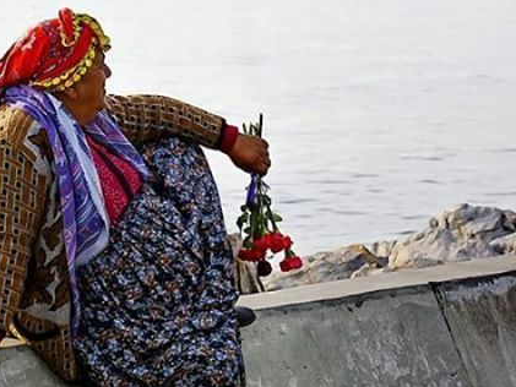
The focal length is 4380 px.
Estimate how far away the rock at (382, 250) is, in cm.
2359.4
